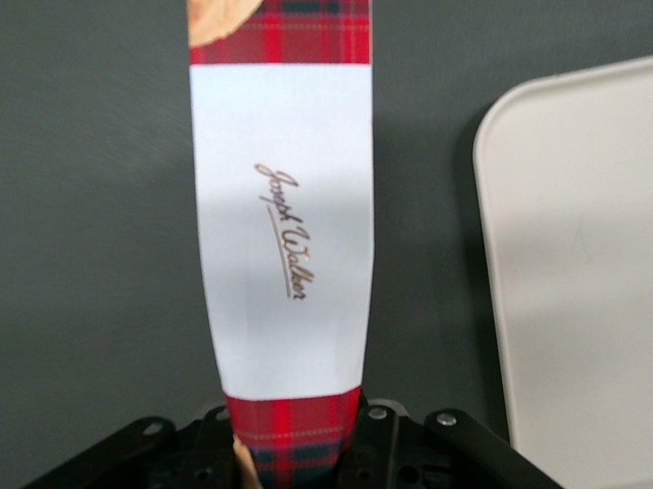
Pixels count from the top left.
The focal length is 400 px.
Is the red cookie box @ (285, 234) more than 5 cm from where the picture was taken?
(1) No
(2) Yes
(2)

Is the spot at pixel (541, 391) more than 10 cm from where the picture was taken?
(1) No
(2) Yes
(2)

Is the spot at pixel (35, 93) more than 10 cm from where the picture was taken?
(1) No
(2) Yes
(2)

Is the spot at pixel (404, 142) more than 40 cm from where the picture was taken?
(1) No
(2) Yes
(1)

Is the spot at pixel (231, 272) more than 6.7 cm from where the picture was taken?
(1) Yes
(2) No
(1)

